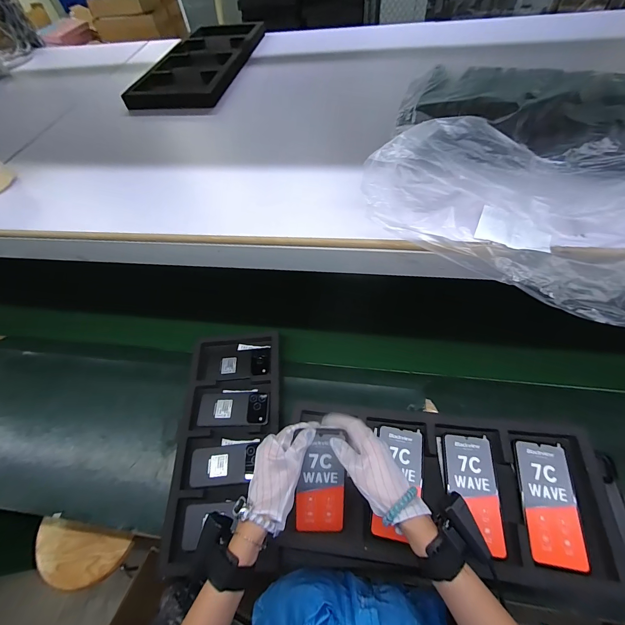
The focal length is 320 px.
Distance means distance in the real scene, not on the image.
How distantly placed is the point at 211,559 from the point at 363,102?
1.05m

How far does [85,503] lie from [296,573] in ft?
1.51

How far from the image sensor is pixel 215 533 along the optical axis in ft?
1.32

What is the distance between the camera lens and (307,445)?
0.44 meters

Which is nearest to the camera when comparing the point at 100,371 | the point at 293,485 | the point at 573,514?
the point at 293,485

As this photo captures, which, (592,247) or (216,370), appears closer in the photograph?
(592,247)

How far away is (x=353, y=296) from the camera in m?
0.92

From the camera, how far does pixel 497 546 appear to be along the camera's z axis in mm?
456

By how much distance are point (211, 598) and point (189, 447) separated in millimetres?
356

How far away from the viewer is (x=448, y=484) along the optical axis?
0.50 m

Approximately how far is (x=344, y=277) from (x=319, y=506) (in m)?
0.59

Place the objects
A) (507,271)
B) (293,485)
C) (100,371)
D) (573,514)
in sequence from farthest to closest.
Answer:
1. (100,371)
2. (573,514)
3. (293,485)
4. (507,271)

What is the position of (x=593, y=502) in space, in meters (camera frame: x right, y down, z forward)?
(0.418, 0.283, 0.469)

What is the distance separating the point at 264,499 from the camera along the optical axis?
1.302ft

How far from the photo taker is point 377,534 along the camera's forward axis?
47.3cm

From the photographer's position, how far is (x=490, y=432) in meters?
0.53

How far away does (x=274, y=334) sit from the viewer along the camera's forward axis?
2.665ft

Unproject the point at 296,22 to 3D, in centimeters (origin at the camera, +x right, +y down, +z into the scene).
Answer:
(-9.2, -165.7, 179.7)

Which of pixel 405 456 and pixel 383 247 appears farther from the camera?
pixel 405 456

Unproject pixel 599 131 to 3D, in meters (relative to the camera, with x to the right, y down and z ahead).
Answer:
(0.371, -0.233, 0.407)

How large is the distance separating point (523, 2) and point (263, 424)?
2.21 meters

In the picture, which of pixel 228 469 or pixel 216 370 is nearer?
pixel 228 469

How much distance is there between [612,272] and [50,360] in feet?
3.92
